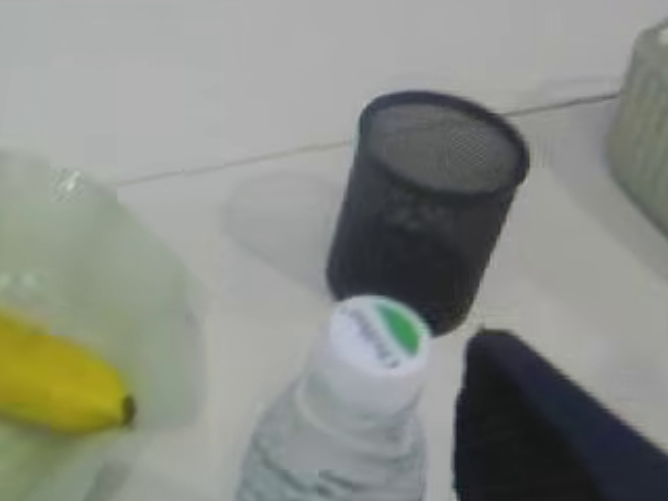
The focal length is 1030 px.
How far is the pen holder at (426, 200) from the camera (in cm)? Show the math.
Physical size ≈ 7.7 cm
Edges: (349, 178), (500, 236)
Size in pixels = sqrt((500 - 349)^2 + (236 - 178)^2) = 162 px
Depth = focal length * physical size / size in pixels = 1030 * 7.7 / 162 = 49.0 cm
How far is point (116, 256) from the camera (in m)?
0.50
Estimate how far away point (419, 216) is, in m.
0.48
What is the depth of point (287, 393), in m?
0.33
